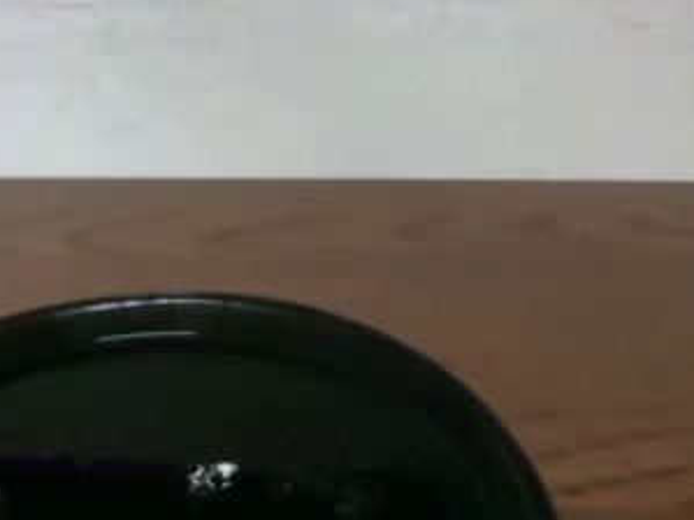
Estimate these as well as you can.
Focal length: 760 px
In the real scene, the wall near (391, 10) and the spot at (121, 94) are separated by 0.22 m, point to point.
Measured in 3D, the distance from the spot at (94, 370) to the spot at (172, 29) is 0.28 m.
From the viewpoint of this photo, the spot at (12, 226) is 0.55 m away.
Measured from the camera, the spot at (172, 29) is 0.57 m away.
